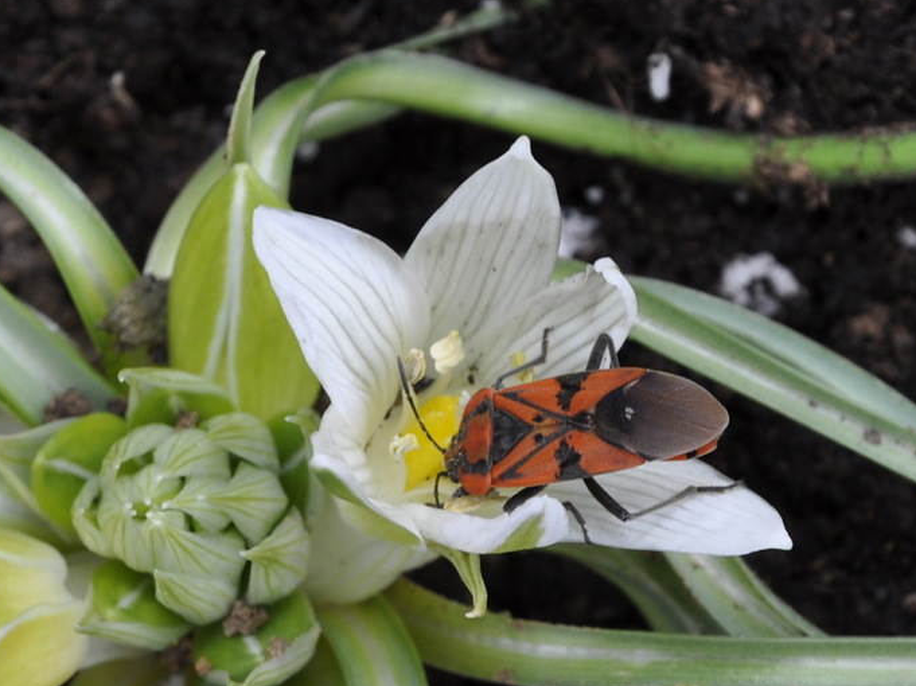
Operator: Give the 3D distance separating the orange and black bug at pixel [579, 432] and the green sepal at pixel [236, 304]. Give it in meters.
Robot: I'd say 0.016 m.
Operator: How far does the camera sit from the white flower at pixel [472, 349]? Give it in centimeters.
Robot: About 8.3 cm.
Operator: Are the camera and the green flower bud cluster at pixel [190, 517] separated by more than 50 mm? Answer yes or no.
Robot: Yes
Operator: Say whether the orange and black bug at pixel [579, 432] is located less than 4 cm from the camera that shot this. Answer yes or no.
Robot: No
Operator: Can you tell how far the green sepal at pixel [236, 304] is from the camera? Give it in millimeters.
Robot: Estimated at 83 mm.
